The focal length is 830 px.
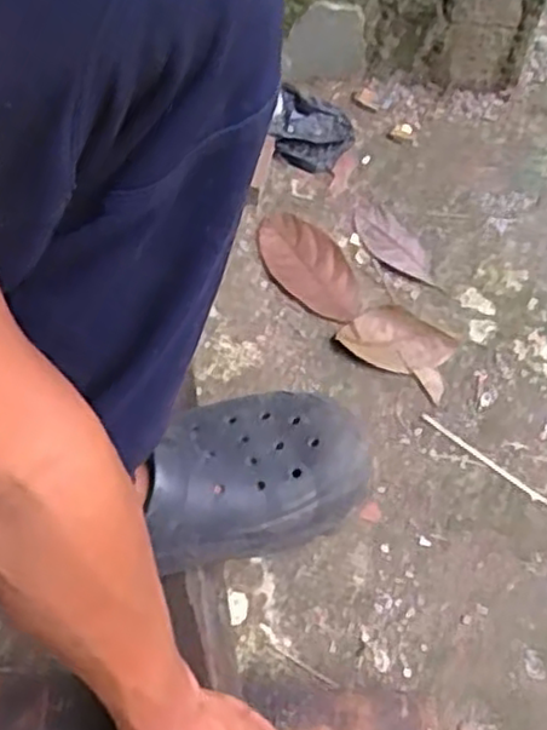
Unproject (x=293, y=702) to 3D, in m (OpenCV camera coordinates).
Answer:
(0.014, 0.246, 0.624)

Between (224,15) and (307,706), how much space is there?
517 mm

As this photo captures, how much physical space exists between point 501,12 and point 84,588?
0.765 meters

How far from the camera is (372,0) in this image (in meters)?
0.890

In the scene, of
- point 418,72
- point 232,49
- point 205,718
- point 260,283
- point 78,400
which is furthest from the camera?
point 418,72

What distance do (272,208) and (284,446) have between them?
38.4 centimetres

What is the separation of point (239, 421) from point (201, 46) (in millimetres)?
377

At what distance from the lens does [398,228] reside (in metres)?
0.897

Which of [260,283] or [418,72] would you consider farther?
[418,72]

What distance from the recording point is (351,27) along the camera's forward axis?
902 millimetres

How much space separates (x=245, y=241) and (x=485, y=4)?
35.4 centimetres

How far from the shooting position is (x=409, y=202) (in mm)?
912

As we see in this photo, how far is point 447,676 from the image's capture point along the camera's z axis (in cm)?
72.3

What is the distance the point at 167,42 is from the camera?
0.788ft

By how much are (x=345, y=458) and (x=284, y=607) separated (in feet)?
0.727

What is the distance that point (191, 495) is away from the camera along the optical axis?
56.3 cm

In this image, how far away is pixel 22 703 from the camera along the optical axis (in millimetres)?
611

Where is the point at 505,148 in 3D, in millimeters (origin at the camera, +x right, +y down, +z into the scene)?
(263, -247, 945)

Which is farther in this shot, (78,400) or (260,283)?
(260,283)

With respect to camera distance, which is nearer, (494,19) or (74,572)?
(74,572)

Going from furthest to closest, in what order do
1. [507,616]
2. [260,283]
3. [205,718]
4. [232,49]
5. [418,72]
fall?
[418,72] > [260,283] > [507,616] > [205,718] > [232,49]

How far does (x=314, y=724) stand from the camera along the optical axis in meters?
0.615

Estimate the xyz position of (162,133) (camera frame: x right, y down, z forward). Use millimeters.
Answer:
(-38, -78, 275)
